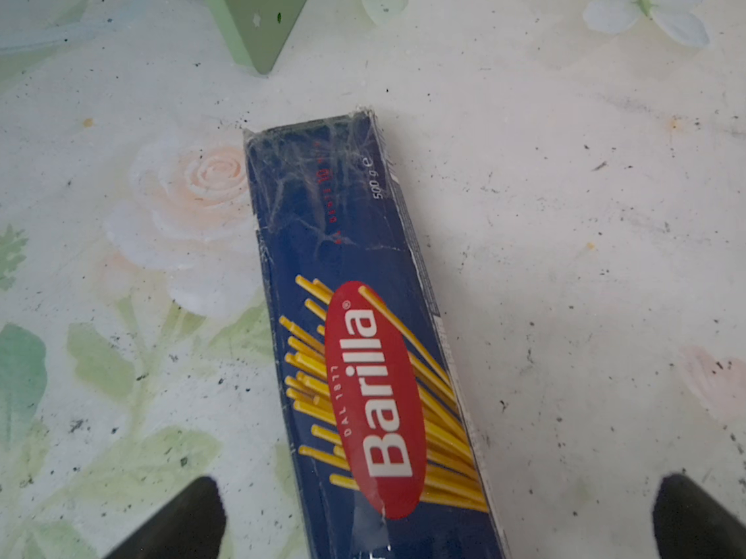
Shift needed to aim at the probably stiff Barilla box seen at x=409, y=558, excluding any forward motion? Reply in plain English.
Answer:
Lining up the fingers on the probably stiff Barilla box means moving them 0.8 cm left and 6.7 cm down.
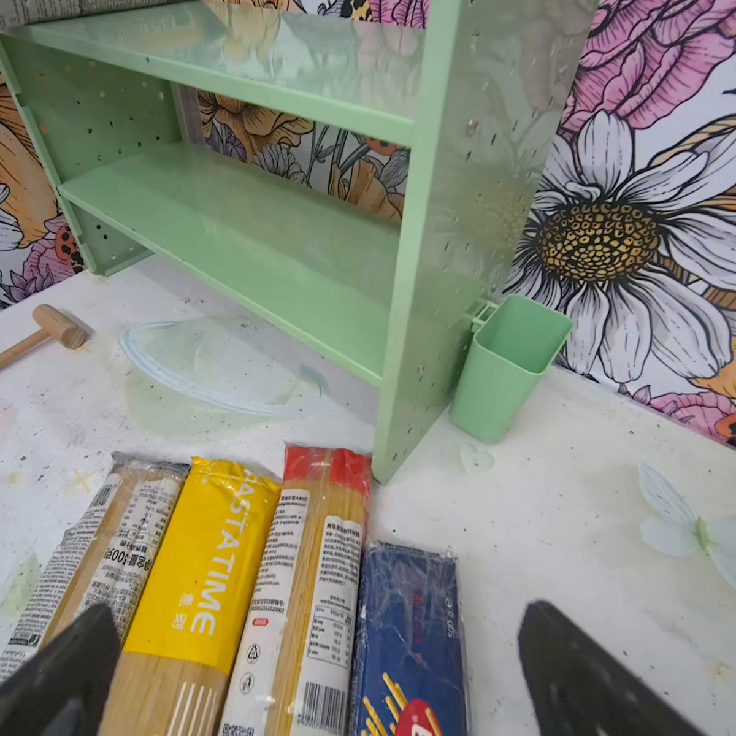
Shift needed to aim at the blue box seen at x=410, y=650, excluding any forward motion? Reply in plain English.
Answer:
Lining up the fingers on the blue box means moving them 6.0 cm right and 16.7 cm down.
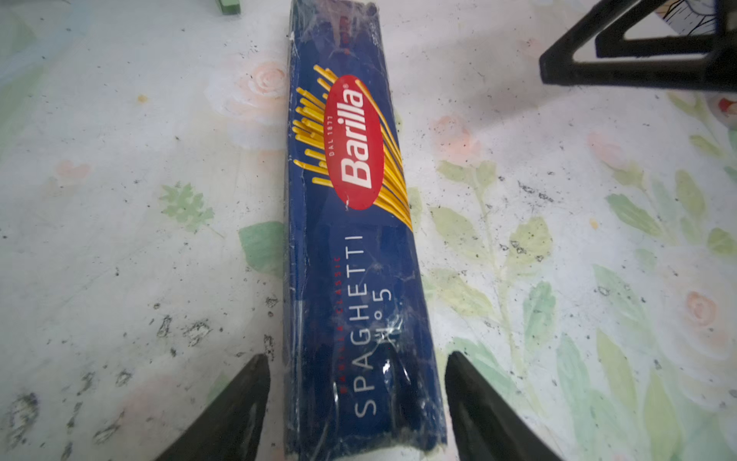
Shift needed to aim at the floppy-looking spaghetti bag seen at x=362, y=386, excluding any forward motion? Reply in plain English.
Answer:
Lining up the fingers on the floppy-looking spaghetti bag means moving them 0.2 cm right and 1.2 cm down.
